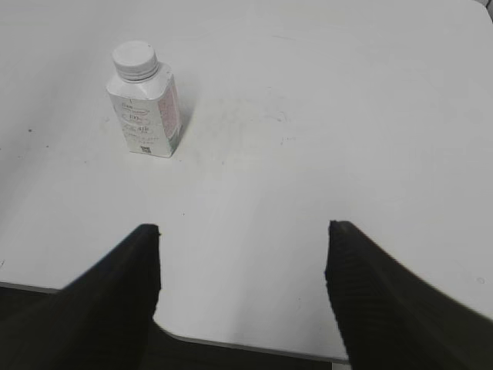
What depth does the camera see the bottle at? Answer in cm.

36.2 cm

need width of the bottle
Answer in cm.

6.4 cm

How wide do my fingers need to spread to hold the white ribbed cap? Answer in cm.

3.8 cm

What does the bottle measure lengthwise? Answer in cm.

12.4 cm

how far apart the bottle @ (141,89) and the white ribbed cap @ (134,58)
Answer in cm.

2.8 cm

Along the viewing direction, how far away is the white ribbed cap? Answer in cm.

35.1 cm

